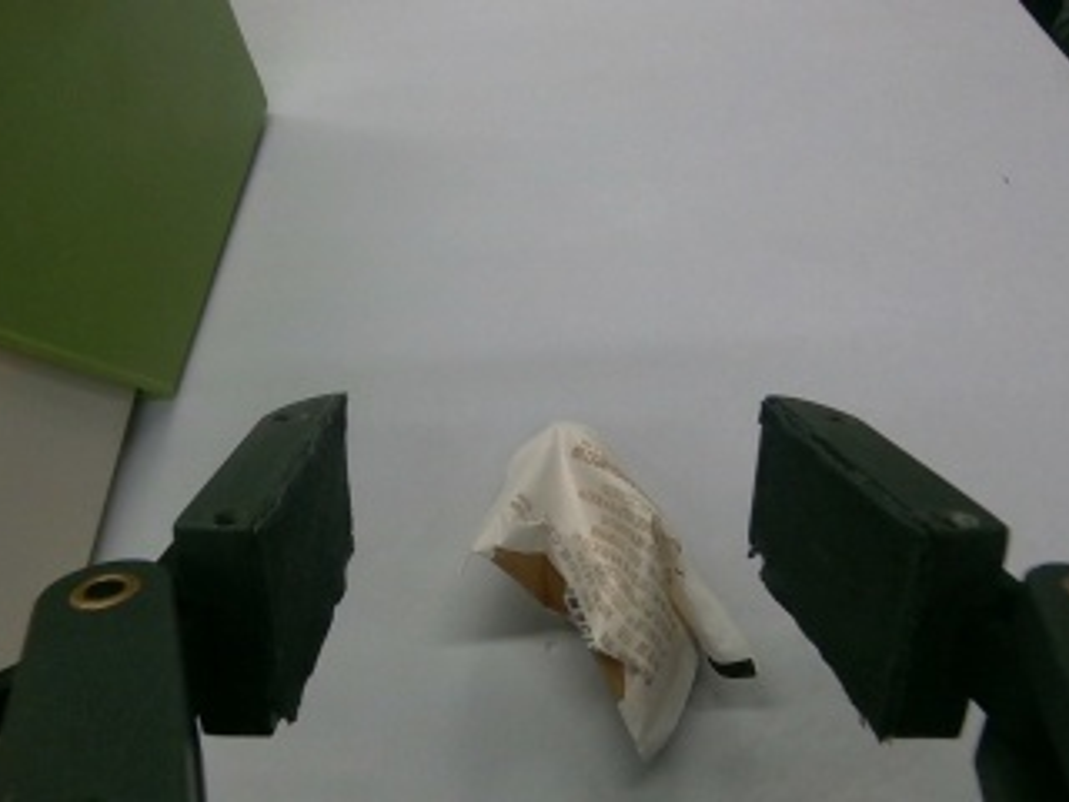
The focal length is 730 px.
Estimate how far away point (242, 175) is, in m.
0.221
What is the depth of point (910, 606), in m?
0.069
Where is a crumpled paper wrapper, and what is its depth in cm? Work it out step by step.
Location: (613, 586)
Endpoints: (568, 616), (672, 533)
Apparent span = sqrt((672 - 568)^2 + (616 - 533)^2) = 133 px
Physical span ≈ 2.3 cm
Depth = focal length * physical span / apparent span = 730 * 2.3 / 133 = 12.6 cm
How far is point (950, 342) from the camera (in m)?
0.166
